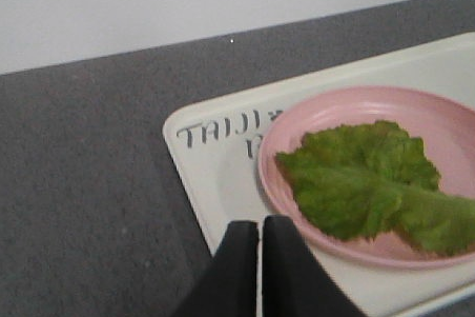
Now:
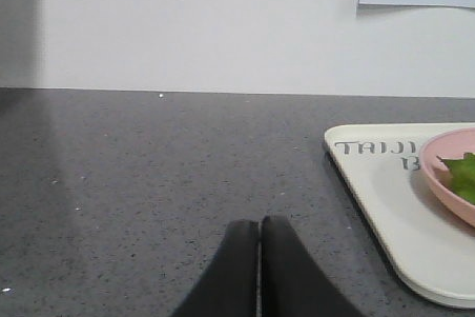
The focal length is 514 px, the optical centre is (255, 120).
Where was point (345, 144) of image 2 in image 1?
[188, 132]
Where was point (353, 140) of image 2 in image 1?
[196, 123]
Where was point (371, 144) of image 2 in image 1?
[215, 125]
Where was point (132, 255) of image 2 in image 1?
out of view
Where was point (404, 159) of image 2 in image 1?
[248, 142]
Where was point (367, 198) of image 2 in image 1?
[212, 215]
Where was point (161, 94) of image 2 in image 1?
out of view
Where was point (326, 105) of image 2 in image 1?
[165, 65]
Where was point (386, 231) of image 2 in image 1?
hidden
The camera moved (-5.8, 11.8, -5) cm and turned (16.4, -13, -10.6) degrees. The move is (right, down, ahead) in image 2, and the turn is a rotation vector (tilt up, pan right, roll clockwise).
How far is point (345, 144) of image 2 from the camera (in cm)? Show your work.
Match in image 1: (188, 132)
Lens distortion: small
Corrected for the turn = (188, 132) rotated by (-16.4, 13, 10.6) degrees = (290, 281)
Parallax in y = 281 - 144 = 137 px
Pixels from centre = 281 - 120 = 161 px
Depth = (focal length × move down - pixels from centre × move ahead) / parallax = (514 × 11.8 - 161 × (-5)) / 137 = (6065.2 - (-805)) / 137 = 6870.2 / 137 = 50.1 cm
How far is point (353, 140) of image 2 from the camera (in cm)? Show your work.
Match in image 1: (196, 123)
Lens distortion: small
Corrected for the turn = (196, 123) rotated by (-16.4, 13, 10.6) degrees = (300, 274)
Parallax in y = 274 - 140 = 134 px
Pixels from centre = 274 - 120 = 154 px
Depth = (focal length × move down - pixels from centre × move ahead) / parallax = (514 × 11.8 - 154 × (-5)) / 134 = (6065.2 - (-770)) / 134 = 6835.2 / 134 = 51.0 cm
